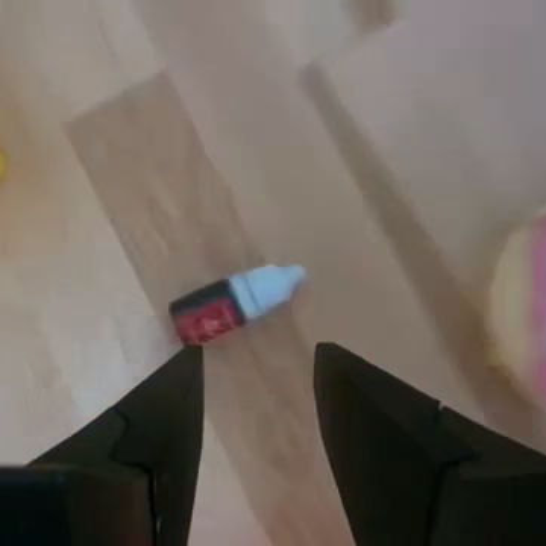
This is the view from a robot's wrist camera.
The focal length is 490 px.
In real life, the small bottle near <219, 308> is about 5 cm long.
